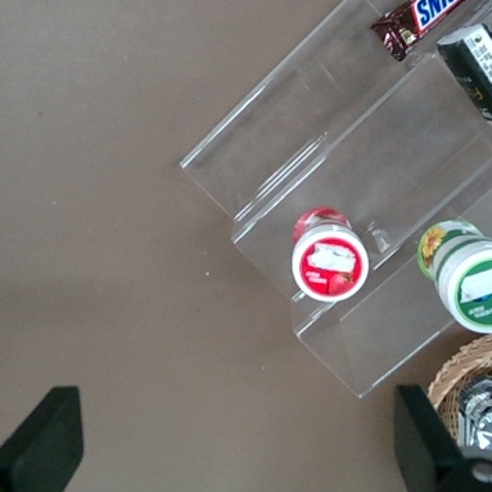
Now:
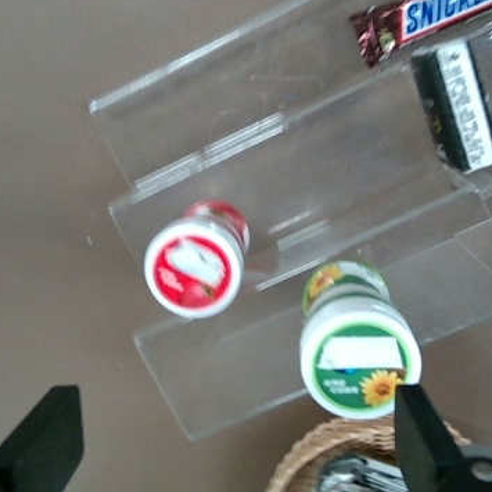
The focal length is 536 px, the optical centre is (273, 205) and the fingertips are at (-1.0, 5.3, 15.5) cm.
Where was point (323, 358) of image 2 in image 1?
[463, 294]
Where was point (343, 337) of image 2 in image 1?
[473, 274]
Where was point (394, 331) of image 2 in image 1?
out of view
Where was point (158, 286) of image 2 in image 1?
[308, 286]
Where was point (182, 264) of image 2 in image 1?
[321, 263]
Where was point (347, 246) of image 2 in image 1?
[437, 209]
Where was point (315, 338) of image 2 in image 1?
[452, 282]
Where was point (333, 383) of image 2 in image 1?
[475, 310]
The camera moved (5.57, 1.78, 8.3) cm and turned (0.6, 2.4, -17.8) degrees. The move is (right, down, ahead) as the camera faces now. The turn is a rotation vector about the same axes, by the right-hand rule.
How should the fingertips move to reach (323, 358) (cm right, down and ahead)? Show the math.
Match in image 1: (463, 294)
Lens distortion: small
Without the rotation = (463, 294) rotated by (-0.6, -2.4, 17.8) degrees = (402, 348)
Disparity in x = 402 − 323 = 79 px
Pixels from centre = 402 − 273 = 129 px
Depth = (focal length × move right − pixels from centre × move ahead) ÷ disparity = (536 × 5.57 − 129 × 8.3) ÷ 79 = (2985.52 − 1070.7) ÷ 79 = 1914.82 ÷ 79 = 24.2 cm
Right of the camera = (x − centre x) × depth ÷ focal length = (323 − 273) × 24.2 ÷ 536 = 2.3 cm
Down from the camera = (y − centre y) × depth ÷ focal length = (358 − 205) × 24.2 ÷ 536 = 6.9 cm
Offset = (right, down, depth) − fingertips = (2.3, 6.9, 24.2) − (-1.0, 5.3, 15.5) = (3.3, 1.6, 8.7) cm
Between the fingers? no
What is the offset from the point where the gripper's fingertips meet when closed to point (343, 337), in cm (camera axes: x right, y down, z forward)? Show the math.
Match in image 1: (473, 274)
Lens distortion: small
Without the rotation = (473, 274) rotated by (-0.6, -2.4, 17.8) degrees = (418, 332)
Disparity in x = 418 − 343 = 75 px
Pixels from centre = 418 − 273 = 145 px
Depth = (focal length × move right − pixels from centre × move ahead) ÷ disparity = (536 × 5.57 − 145 × 8.3) ÷ 75 = (2985.52 − 1203.5) ÷ 75 = 1782.02 ÷ 75 = 23.8 cm
Right of the camera = (x − centre x) × depth ÷ focal length = (343 − 273) × 23.8 ÷ 536 = 3.1 cm
Down from the camera = (y − centre y) × depth ÷ focal length = (337 − 205) × 23.8 ÷ 536 = 5.9 cm
Offset = (right, down, depth) − fingertips = (3.1, 5.9, 23.8) − (-1.0, 5.3, 15.5) = (4.1, 0.6, 8.3) cm
Between the fingers? no
